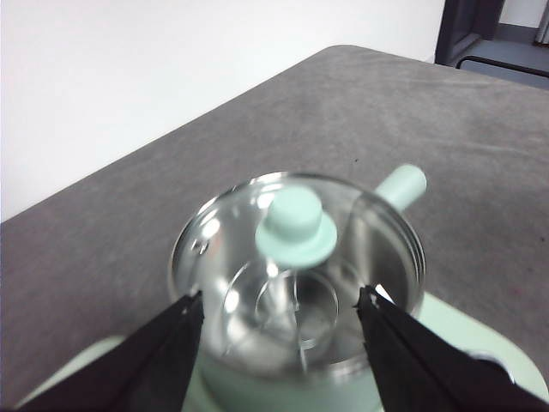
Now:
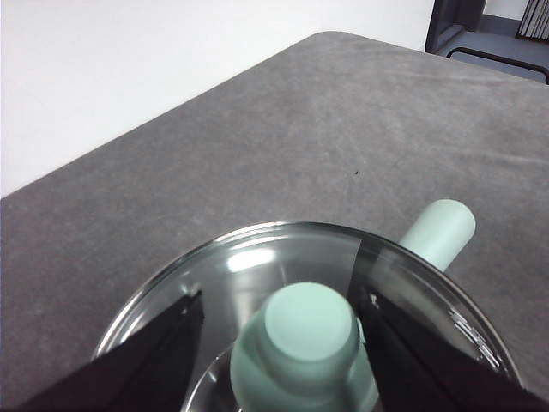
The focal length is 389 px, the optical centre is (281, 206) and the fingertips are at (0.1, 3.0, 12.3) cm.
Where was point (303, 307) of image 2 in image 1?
[295, 203]
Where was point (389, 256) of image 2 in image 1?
[357, 193]
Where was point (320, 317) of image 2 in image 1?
[303, 206]
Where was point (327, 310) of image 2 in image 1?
[307, 203]
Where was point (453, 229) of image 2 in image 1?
[409, 184]
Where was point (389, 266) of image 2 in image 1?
[358, 201]
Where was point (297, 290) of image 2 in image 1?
[289, 192]
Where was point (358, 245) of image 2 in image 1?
[339, 188]
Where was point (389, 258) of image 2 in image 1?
[357, 195]
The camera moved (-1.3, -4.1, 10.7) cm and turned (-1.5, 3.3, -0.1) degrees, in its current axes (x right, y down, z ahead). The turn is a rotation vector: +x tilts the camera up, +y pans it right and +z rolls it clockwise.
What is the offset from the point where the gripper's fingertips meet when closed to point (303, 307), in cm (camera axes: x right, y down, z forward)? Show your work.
Same point in image 1: (295, 203)
Lens distortion: small
Without the rotation = (295, 203) rotated by (1.5, -3.3, 0.1) degrees = (273, 193)
Parallax in y = 193 − 307 = -114 px
Pixels from centre = 193 − 206 = -13 px
Depth = (focal length × move down − pixels from centre × move ahead) / parallax = (389 × (-4.1) − (-13) × 10.7) / (-114) = (-1594.9 − (-139.1)) / (-114) = -1455.8 / (-114) = 12.8 cm
Right of the camera = (x − centre x) × depth / focal length = (303 − 281) × 12.8 / 389 = 0.7 cm
Down from the camera = (y − centre y) × depth / focal length = (307 − 206) × 12.8 / 389 = 3.3 cm
From the fingertips = (right, down, depth) − fingertips = (0.7, 3.3, 12.8) − (0.1, 3.0, 12.3) = (0.6, 0.3, 0.5) cm
Between the fingers? yes
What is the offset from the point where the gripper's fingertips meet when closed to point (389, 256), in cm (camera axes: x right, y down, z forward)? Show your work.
Same point in image 1: (357, 193)
Lens distortion: small
Without the rotation = (357, 193) rotated by (1.5, -3.3, 0.1) degrees = (334, 183)
Parallax in y = 183 − 256 = -73 px
Pixels from centre = 183 − 206 = -23 px
Depth = (focal length × move down − pixels from centre × move ahead) / parallax = (389 × (-4.1) − (-23) × 10.7) / (-73) = (-1594.9 − (-246.1)) / (-73) = -1348.8 / (-73) = 18.5 cm
Right of the camera = (x − centre x) × depth / focal length = (389 − 281) × 18.5 / 389 = 5.1 cm
Down from the camera = (y − centre y) × depth / focal length = (256 − 206) × 18.5 / 389 = 2.4 cm
From the fingertips = (right, down, depth) − fingertips = (5.1, 2.4, 18.5) − (0.1, 3.0, 12.3) = (5.0, -0.6, 6.2) cm
Between the fingers? no
